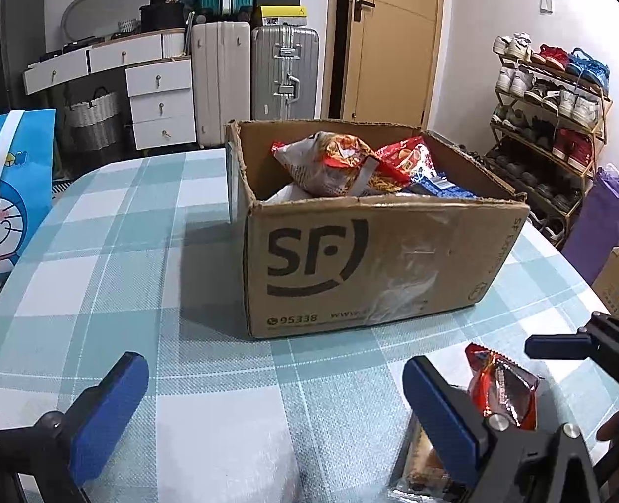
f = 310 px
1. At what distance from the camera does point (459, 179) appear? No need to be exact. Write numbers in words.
Twenty-nine centimetres
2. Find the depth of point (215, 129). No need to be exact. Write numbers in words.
One hundred seventy-two centimetres
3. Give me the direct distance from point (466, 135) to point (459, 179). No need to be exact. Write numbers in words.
Two hundred forty-six centimetres
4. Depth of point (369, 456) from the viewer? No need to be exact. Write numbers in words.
Sixteen centimetres
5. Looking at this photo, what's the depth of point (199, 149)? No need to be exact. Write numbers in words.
One hundred seventy-seven centimetres
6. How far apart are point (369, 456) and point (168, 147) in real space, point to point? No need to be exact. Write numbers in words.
One hundred ninety-nine centimetres
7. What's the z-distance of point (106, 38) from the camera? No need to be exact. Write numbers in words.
One hundred twenty-three centimetres
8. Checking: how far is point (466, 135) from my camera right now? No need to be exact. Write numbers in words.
Two hundred twenty-three centimetres
